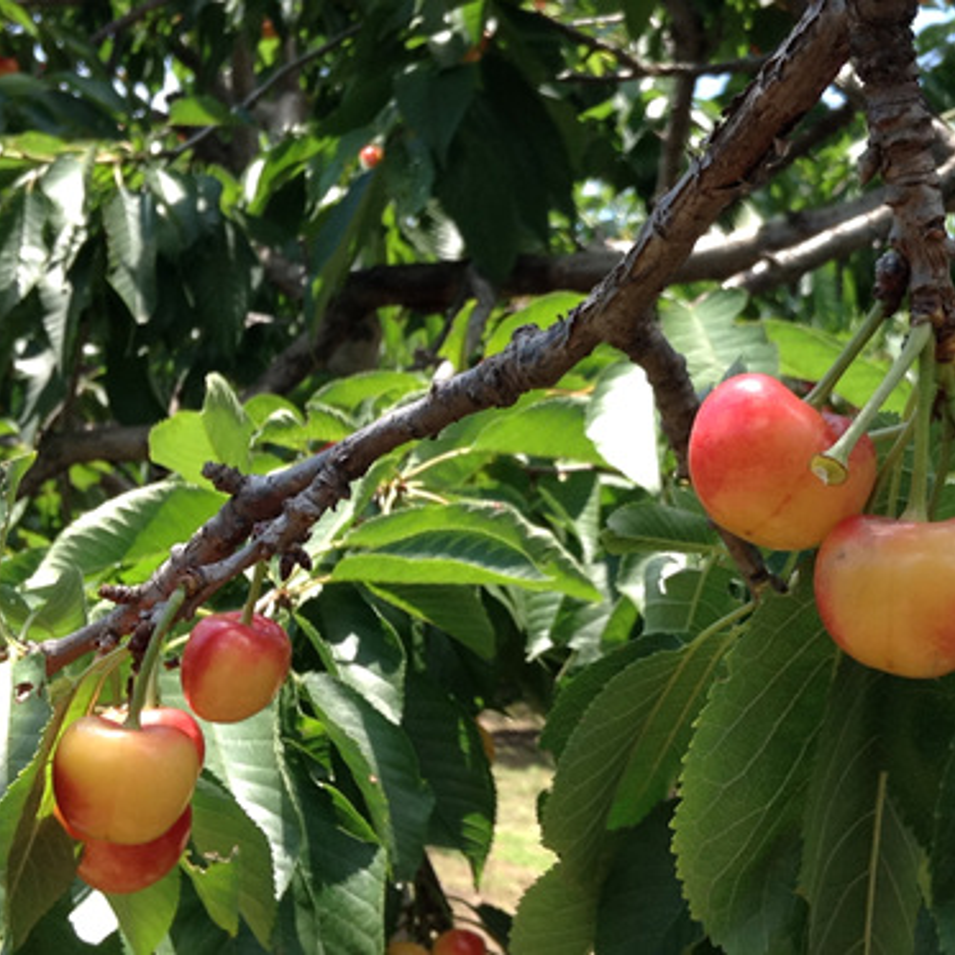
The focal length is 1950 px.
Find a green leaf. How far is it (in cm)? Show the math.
Location: (29, 833)
Edges: (21, 943), (37, 659)
Size in the image = sqrt((37 - 21)^2 + (943 - 659)^2) = 284 px
True size: about 4.3 cm
Distance = focal length * true size / size in the image = 1950 * 4.3 / 284 = 29.5 cm
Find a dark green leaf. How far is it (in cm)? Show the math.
Location: (754, 779)
Edges: (725, 951), (807, 579)
Size in the image = sqrt((807 - 725)^2 + (951 - 579)^2) = 381 px
True size: about 5.4 cm
Distance = focal length * true size / size in the image = 1950 * 5.4 / 381 = 27.6 cm
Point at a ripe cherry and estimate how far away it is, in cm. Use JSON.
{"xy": [912, 592], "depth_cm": 23.9}
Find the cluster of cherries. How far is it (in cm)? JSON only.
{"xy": [858, 554], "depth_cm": 24.3}
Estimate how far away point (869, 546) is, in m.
0.24
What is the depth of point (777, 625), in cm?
27.3
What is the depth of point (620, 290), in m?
0.28
